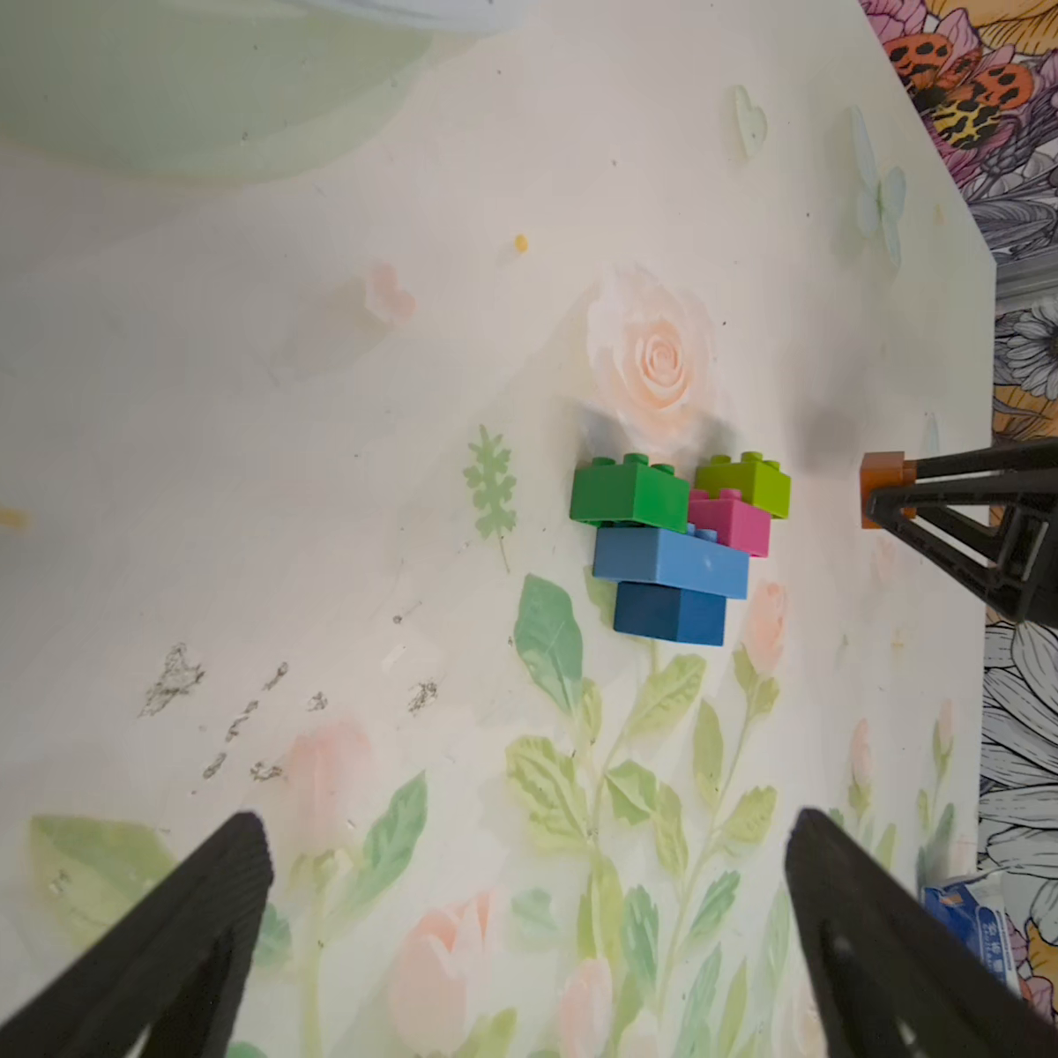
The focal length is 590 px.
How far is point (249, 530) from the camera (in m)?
0.156
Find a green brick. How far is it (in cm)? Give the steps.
Position in the image: (637, 494)
Opposite edges: (574, 485), (690, 495)
Size in pixels = √((690 - 574)² + (495 - 485)²) = 116 px
Real size ≈ 4.4 cm
Depth = focal length · real size / size in pixels = 590 · 4.4 / 116 = 22.4 cm
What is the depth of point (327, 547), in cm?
17.0
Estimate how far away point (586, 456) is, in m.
0.239
